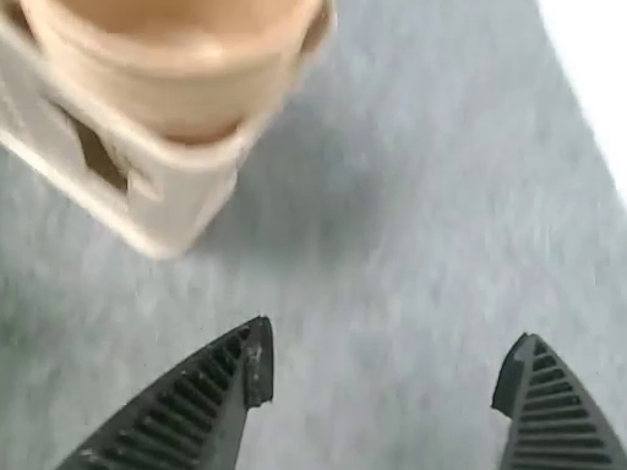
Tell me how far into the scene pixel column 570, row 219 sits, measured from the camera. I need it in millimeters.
Approx. 392 millimeters

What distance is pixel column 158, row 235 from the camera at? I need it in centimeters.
Approx. 27.9 centimeters

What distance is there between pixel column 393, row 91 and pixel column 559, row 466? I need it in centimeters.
Approx. 31.0 centimeters

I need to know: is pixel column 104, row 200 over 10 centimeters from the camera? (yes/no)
Yes

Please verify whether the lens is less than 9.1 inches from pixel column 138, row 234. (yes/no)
No

